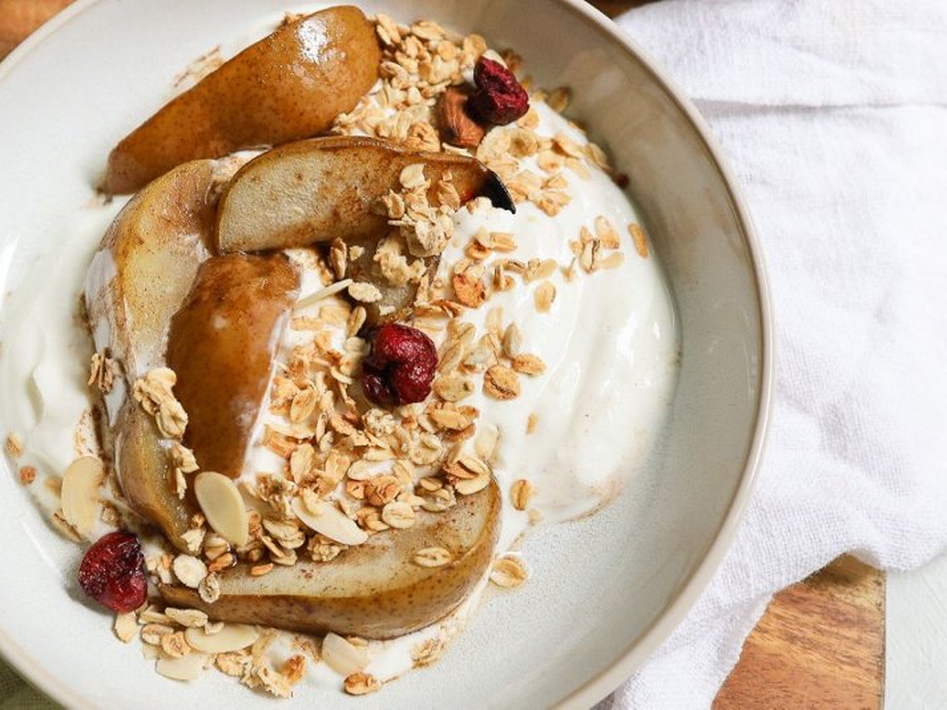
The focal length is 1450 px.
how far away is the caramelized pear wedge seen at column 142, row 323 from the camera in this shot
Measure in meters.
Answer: 0.33 m, roughly.
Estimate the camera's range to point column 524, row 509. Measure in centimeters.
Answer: The camera is 34 cm from point column 524, row 509.
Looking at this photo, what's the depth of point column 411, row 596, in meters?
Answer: That's 0.32 m.
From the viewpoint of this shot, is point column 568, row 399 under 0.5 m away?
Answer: yes
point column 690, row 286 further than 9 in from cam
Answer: yes
